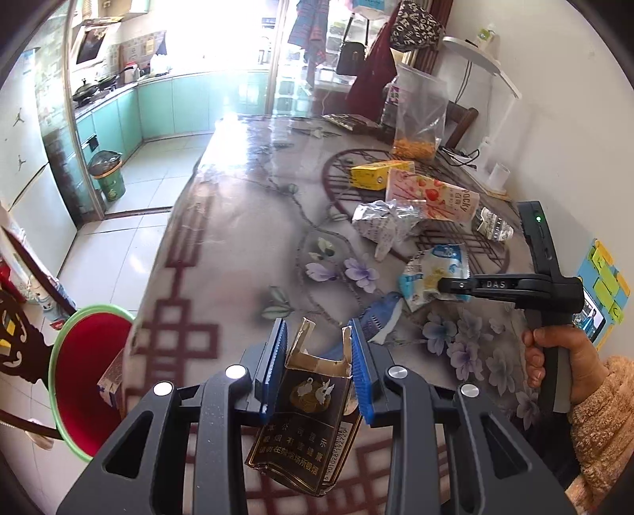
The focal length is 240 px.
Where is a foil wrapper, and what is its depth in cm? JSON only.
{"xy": [384, 222], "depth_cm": 29.2}
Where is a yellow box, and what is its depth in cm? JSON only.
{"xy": [371, 176], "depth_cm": 37.8}
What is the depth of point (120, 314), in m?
0.27
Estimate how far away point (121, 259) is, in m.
1.07
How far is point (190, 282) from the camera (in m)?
0.24
